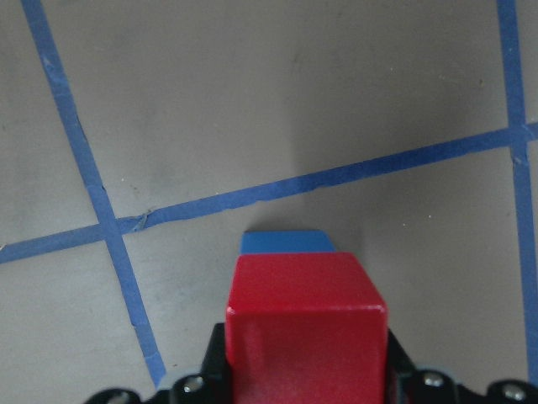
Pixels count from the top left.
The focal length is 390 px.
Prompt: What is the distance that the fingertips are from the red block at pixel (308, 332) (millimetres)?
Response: My estimate: 48 millimetres.

